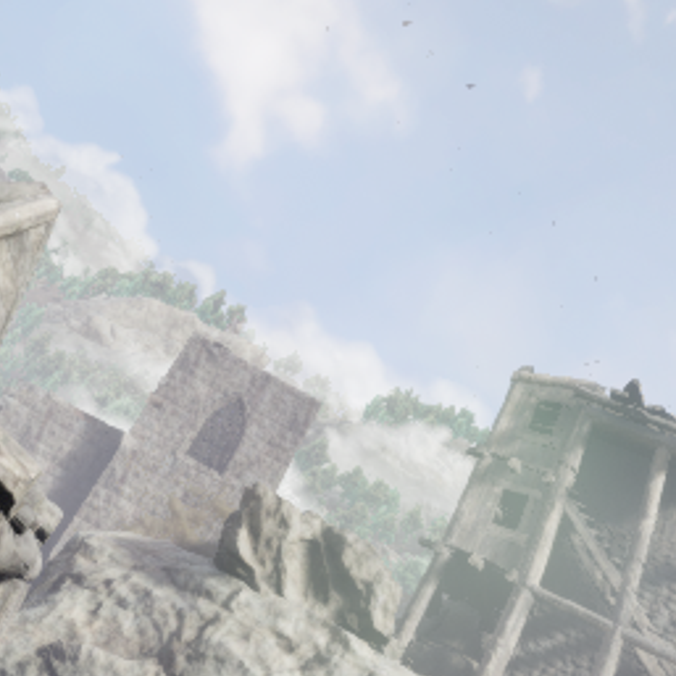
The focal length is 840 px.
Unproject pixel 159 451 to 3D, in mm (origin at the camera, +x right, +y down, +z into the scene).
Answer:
(-6582, 3925, 33893)

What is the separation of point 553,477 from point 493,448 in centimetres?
187

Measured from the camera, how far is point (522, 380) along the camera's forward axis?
25.3 m

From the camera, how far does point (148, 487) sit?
33.5m

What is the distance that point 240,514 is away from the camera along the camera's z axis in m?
20.4

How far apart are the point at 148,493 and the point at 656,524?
59.5ft

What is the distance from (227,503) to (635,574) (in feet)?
54.0

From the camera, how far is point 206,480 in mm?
33853

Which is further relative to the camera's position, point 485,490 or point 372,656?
point 485,490

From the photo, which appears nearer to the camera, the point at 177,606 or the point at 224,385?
the point at 177,606

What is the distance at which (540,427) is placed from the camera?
27853 mm

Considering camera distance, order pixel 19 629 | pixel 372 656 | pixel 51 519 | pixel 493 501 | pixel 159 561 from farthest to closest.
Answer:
pixel 493 501 > pixel 159 561 > pixel 19 629 > pixel 372 656 > pixel 51 519

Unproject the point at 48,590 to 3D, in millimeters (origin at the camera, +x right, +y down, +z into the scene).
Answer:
(-6239, 5283, 20523)

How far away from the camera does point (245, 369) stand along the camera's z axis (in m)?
35.3

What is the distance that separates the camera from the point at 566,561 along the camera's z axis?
24.7 meters

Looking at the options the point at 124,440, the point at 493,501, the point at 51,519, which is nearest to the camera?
the point at 51,519

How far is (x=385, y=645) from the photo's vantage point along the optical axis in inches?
777

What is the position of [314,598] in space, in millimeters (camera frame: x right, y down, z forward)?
(-385, 5340, 19535)

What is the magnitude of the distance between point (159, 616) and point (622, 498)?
13337 millimetres

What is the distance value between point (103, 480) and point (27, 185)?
22.1m

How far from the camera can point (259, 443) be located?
3457 cm

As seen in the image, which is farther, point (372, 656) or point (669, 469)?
point (669, 469)

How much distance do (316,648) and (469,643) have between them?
8.00 meters
